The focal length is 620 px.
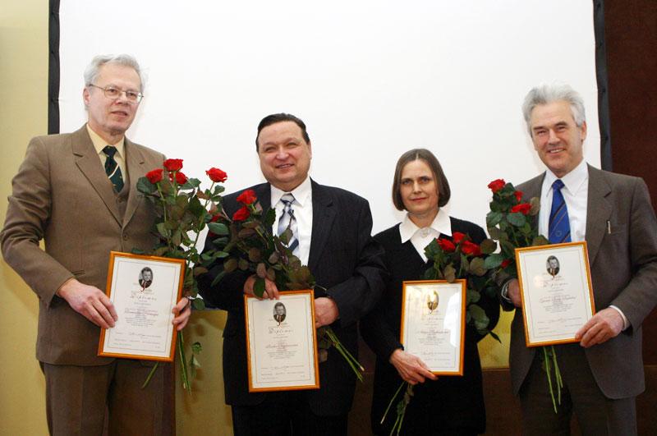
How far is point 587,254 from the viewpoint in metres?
2.26

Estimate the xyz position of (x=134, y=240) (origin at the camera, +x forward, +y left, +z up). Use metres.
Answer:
(2.33, 0.73, -0.09)

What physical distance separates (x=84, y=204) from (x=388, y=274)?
4.03 ft

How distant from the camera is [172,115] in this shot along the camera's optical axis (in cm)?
337

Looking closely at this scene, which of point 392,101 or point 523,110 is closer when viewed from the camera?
point 523,110

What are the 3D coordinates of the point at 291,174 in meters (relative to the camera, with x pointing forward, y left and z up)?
(2.59, 0.15, 0.18)

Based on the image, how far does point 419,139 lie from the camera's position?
3.40 metres

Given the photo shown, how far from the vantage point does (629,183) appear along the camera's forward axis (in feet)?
7.84

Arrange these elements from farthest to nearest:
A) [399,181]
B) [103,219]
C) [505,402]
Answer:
[505,402] → [399,181] → [103,219]

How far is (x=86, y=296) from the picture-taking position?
2.14 meters

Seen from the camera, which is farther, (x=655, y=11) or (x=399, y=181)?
(x=655, y=11)

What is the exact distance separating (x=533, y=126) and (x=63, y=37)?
8.12ft

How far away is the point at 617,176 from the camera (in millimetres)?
2439

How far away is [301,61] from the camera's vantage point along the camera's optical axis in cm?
339

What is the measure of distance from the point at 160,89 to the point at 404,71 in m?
1.34

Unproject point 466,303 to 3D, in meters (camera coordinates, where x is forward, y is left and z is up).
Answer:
(2.50, -0.56, -0.35)

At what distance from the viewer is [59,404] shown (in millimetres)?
2174

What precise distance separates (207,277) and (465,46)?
1948 mm

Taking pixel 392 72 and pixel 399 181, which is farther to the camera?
pixel 392 72

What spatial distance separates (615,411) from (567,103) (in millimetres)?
1192

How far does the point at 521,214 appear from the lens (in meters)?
2.35

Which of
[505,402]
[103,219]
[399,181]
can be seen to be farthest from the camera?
[505,402]

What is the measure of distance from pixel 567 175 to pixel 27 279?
209 cm
